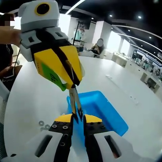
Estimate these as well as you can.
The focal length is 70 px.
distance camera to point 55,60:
6 centimeters
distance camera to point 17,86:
22 centimeters
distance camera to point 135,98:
34 centimeters
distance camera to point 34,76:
32 centimeters
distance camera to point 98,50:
215 centimeters
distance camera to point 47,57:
6 centimeters
